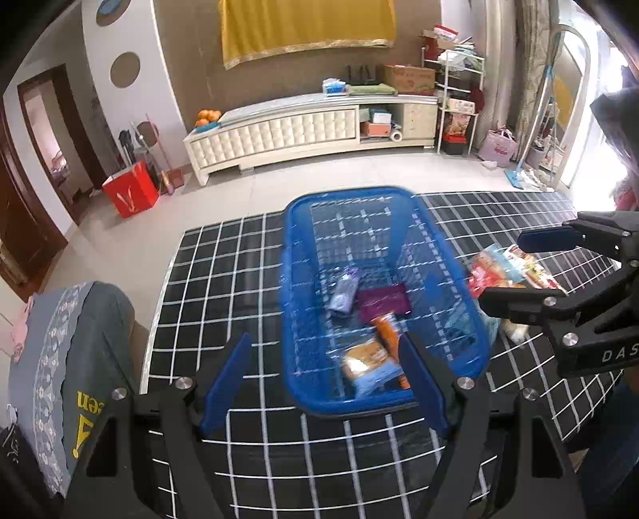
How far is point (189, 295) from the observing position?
382 millimetres

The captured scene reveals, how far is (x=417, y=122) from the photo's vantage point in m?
1.356

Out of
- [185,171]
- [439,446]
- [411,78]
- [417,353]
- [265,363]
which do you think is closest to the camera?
[417,353]

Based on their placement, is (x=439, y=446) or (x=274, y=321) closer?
(x=439, y=446)

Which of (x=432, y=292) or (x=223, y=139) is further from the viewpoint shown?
(x=223, y=139)

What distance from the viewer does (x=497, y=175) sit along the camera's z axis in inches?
51.80

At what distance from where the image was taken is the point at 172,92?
1.129 meters

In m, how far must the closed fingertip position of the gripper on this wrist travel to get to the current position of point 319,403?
0.065

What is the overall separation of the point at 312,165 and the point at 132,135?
1422mm

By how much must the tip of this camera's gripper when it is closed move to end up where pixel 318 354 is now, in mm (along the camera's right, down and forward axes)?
(-6, 74, 171)

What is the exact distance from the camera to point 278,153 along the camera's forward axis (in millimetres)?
1409

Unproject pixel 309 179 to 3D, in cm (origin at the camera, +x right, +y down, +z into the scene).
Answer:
(-8.1, -51.5, 134.6)

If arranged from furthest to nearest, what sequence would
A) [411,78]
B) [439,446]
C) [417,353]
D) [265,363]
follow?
[411,78], [265,363], [439,446], [417,353]

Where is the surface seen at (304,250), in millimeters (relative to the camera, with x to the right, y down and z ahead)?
(-26, -25, 333)

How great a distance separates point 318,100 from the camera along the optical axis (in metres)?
1.202

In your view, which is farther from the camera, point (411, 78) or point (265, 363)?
point (411, 78)

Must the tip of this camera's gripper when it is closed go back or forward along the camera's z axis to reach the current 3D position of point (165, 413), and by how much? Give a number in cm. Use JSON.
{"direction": "back", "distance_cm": 7.6}

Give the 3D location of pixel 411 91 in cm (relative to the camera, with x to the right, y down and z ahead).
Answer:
(57.2, -115.8, 121.8)

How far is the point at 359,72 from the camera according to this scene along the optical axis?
128.2cm

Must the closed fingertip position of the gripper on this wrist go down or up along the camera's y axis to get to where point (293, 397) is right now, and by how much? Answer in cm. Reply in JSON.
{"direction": "down", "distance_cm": 5.7}

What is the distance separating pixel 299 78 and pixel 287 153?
0.581 metres

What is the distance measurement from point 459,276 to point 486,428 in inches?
7.24

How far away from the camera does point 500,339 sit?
0.906 ft

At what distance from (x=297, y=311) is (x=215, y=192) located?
142.8cm

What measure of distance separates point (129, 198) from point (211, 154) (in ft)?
2.309

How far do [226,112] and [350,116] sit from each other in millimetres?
829

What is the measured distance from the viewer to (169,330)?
338 mm
